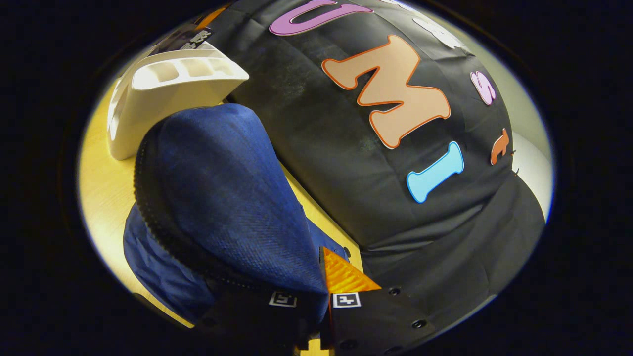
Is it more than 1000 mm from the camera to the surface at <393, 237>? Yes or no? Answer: No.
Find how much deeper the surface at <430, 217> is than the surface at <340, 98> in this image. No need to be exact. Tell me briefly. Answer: Something like 181 mm.
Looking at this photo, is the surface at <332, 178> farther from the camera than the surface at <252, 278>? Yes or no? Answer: Yes.
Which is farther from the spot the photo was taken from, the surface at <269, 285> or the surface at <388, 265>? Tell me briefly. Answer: That would be the surface at <388, 265>.
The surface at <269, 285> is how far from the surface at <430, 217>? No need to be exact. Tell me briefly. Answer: 720 mm or so.
